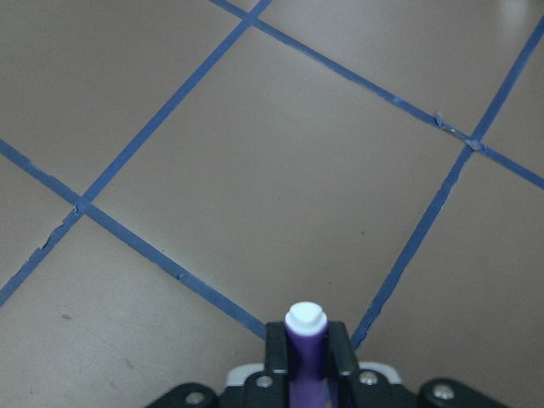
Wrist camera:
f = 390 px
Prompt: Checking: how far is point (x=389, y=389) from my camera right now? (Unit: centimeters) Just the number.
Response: 10.8

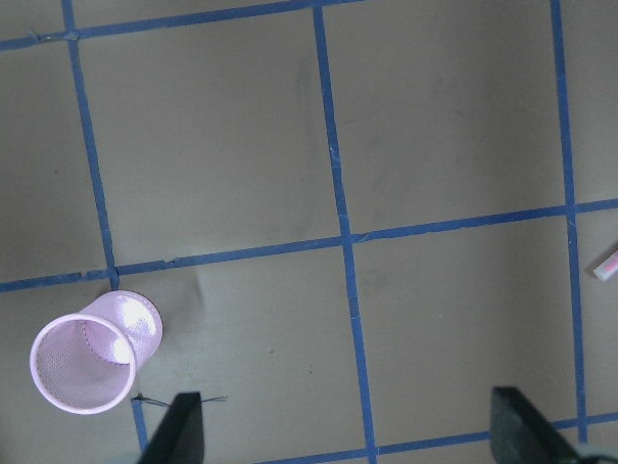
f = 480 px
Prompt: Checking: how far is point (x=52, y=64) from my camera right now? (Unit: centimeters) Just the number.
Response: 47.0

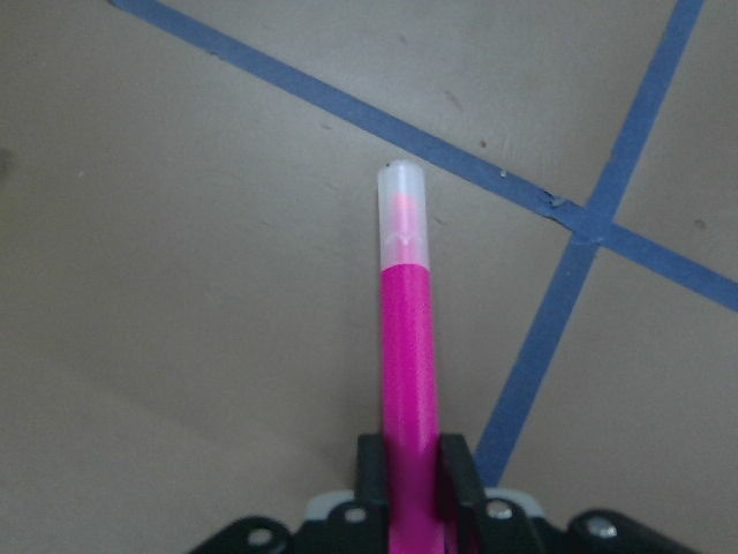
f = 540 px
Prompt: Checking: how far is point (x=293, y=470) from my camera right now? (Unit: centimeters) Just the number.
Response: 15.6

